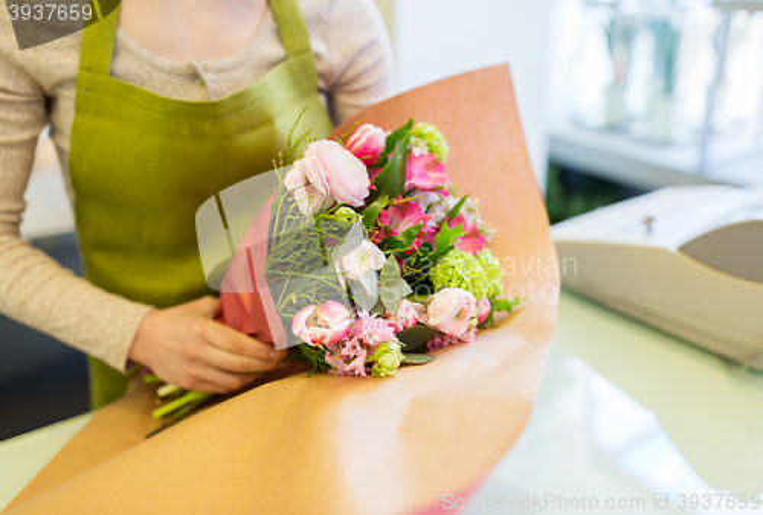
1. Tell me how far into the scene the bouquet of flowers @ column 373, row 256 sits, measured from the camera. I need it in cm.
67.3
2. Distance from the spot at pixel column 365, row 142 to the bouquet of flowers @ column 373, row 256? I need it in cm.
12.9
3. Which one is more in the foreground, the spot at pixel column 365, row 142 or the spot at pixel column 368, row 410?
spot at pixel column 368, row 410
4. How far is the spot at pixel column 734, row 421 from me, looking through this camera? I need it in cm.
84.7
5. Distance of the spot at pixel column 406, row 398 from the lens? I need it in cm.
63.8
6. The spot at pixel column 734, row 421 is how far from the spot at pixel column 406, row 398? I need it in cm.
45.0
